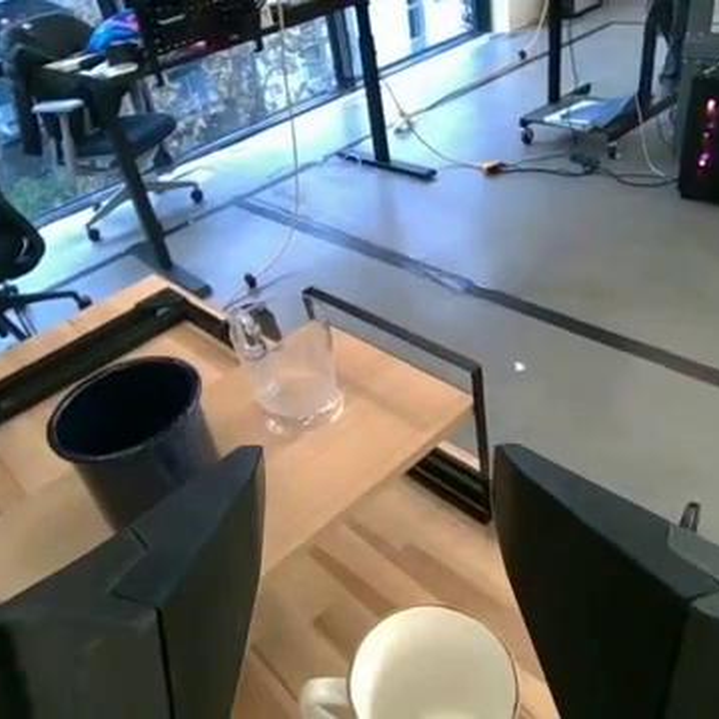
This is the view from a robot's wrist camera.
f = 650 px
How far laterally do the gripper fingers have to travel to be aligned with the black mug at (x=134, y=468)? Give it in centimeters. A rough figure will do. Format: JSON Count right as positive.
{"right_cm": -13}

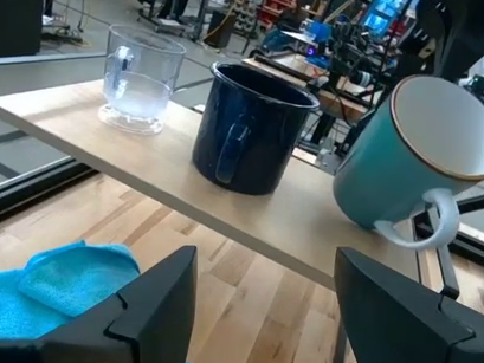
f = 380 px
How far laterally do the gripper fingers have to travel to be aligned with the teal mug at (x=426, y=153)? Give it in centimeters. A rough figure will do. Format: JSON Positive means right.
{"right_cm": 12}

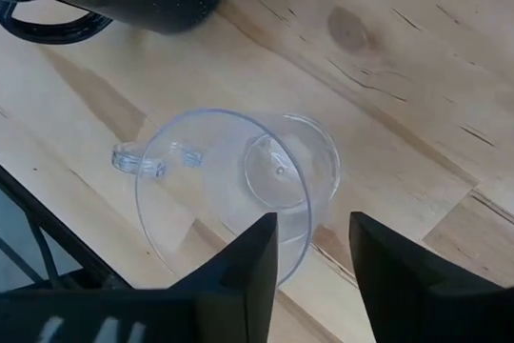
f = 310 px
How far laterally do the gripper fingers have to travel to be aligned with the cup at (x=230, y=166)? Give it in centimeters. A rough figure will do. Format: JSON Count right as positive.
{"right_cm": -5}

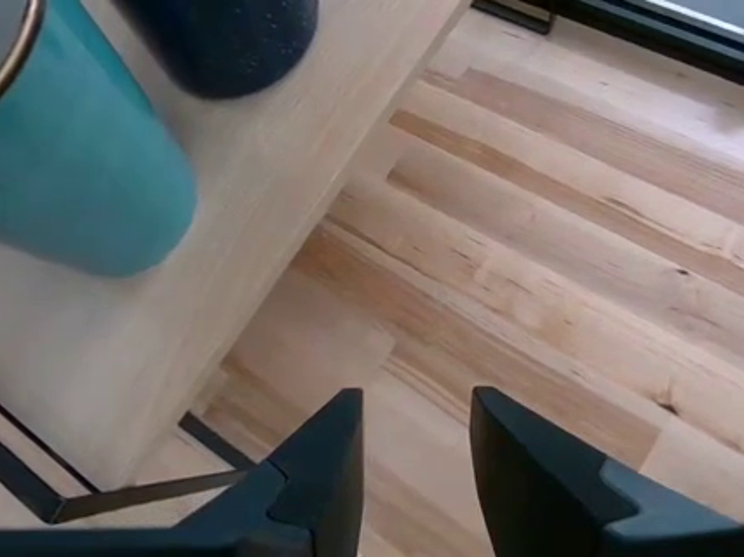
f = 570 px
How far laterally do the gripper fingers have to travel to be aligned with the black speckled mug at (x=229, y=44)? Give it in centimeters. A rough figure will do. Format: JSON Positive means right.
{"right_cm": -7}

